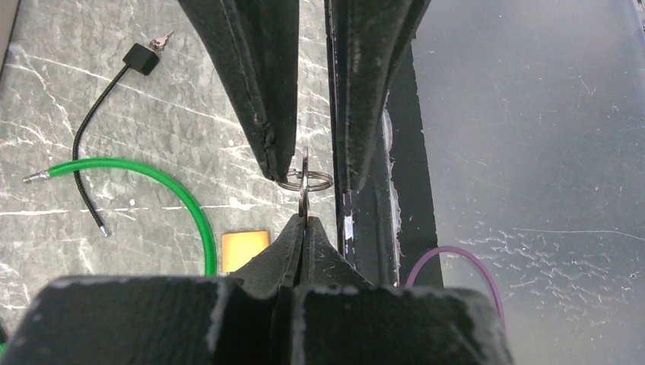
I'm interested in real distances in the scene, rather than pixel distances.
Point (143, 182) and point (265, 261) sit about thirty-nine centimetres from each other.
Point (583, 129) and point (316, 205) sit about forty centimetres from each other.
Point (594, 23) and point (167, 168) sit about sixty-eight centimetres from each other.
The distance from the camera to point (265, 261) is nine centimetres.
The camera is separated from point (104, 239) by thirty-nine centimetres.
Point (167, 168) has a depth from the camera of forty-two centimetres.
